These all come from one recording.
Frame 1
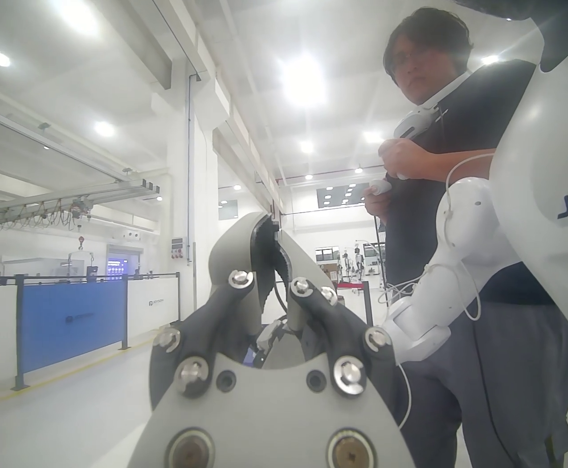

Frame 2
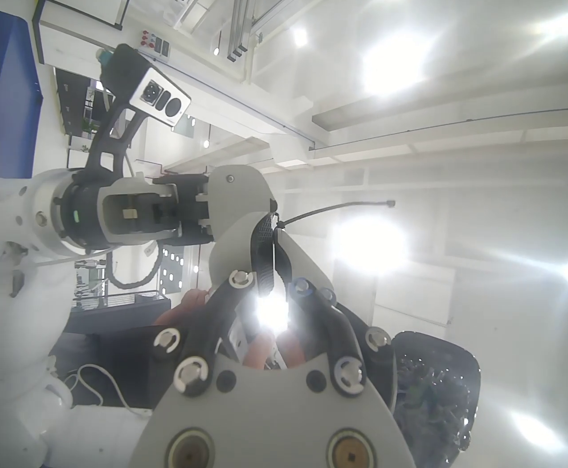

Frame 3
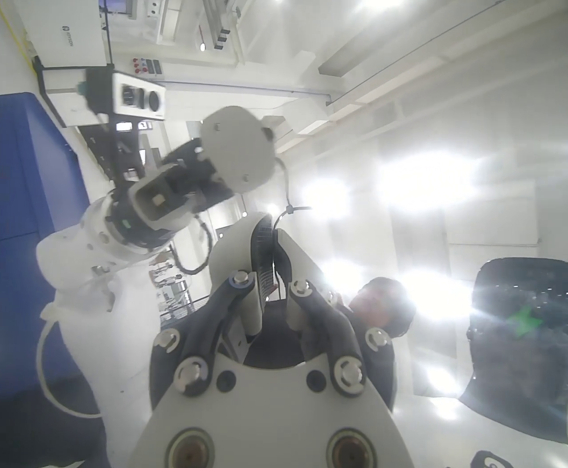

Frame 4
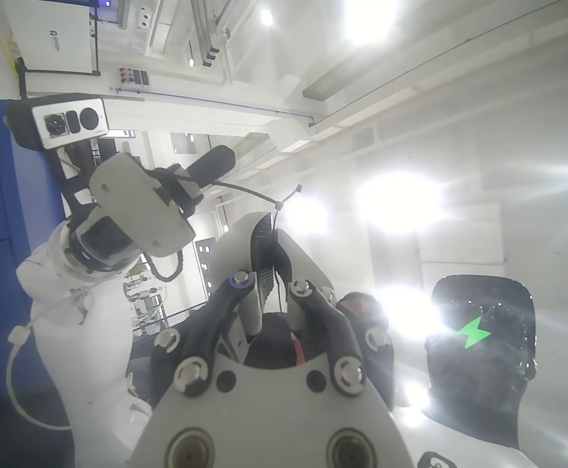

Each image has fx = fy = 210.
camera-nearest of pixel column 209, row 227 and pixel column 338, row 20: Pixel column 338, row 20.
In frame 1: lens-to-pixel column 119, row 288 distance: 3.17 m.
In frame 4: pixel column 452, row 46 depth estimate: 3.85 m.
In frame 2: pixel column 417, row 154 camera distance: 5.54 m.
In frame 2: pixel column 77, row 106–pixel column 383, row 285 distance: 9.24 m.
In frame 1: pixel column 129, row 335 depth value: 3.27 m.
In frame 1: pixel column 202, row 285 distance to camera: 4.90 m.
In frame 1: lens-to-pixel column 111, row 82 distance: 4.27 m.
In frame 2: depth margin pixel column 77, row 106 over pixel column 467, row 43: 1.24 m.
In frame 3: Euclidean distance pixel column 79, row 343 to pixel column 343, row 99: 7.09 m.
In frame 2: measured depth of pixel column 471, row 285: 4.16 m.
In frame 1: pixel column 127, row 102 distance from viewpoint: 4.77 m.
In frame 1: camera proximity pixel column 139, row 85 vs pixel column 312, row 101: Pixel column 139, row 85.
